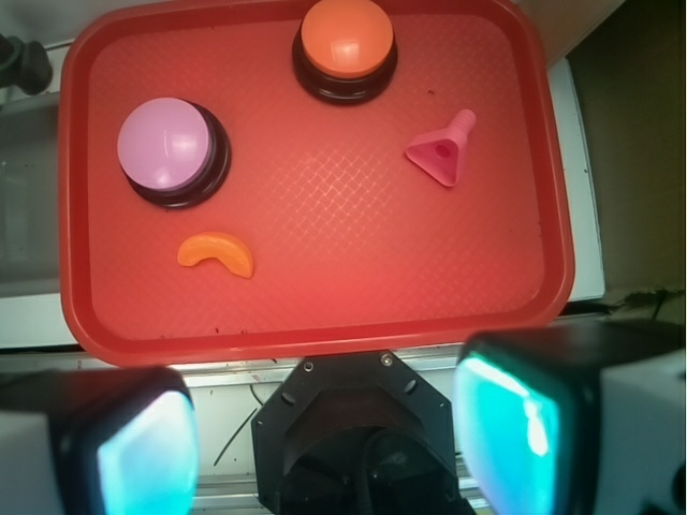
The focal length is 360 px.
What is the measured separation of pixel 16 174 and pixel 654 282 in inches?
20.88

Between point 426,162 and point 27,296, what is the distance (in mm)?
357

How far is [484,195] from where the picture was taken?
0.278 m

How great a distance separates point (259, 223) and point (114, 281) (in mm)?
124

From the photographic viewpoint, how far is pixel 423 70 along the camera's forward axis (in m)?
0.281

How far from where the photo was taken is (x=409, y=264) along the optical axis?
27.5 centimetres

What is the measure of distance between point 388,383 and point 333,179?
159 millimetres

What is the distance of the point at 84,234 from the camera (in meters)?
0.272

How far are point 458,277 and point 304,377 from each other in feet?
0.462

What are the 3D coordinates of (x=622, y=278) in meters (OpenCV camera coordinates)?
(0.240, 0.013, 0.270)

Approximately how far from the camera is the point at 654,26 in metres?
0.201

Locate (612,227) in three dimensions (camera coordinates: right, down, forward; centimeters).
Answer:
(23.5, -2.9, 27.4)

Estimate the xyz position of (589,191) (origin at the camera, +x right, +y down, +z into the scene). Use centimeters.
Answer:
(22.5, -6.1, 28.9)

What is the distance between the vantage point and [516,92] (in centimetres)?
28.2

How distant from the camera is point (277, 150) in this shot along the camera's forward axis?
0.909 ft

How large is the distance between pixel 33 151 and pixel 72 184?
75 mm

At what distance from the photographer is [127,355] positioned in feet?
0.854

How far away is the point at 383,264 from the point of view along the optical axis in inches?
10.81
